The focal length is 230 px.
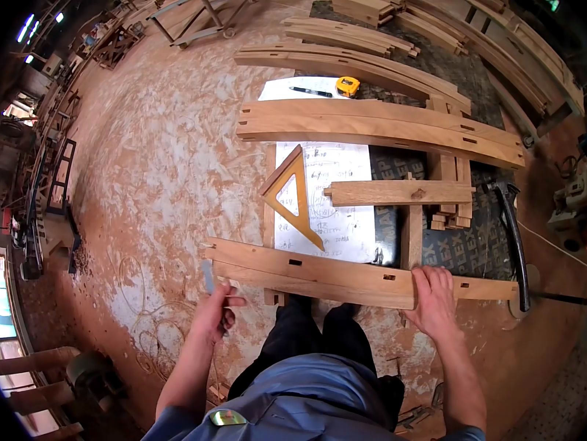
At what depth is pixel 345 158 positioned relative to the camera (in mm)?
474

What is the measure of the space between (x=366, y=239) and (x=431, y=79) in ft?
1.837

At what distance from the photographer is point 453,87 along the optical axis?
49.2cm

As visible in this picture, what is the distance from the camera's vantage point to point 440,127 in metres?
0.396

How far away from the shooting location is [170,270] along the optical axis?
1.446m

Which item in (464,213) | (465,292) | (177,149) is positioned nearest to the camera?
(465,292)

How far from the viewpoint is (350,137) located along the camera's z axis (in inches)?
17.33

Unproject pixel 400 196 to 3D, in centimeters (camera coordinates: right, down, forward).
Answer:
(21.0, -4.9, 41.0)

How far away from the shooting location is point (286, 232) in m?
0.475

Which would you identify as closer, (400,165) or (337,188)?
(337,188)

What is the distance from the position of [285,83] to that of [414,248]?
0.606 m

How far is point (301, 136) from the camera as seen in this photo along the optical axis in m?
0.467

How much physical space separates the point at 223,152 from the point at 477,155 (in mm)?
1439

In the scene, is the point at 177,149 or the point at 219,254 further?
the point at 177,149

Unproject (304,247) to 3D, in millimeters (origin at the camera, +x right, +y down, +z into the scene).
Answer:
(23, 55, 463)

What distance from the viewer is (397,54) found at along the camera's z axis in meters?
0.571

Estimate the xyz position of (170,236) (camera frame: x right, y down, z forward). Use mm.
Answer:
(-894, 113, 1456)

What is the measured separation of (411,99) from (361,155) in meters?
0.324

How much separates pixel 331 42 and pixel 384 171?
0.533 meters

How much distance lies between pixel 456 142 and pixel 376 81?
326mm

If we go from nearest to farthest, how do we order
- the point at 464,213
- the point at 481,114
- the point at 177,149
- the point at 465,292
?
the point at 465,292, the point at 464,213, the point at 481,114, the point at 177,149

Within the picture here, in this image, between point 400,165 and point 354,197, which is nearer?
point 354,197

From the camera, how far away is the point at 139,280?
58.55 inches
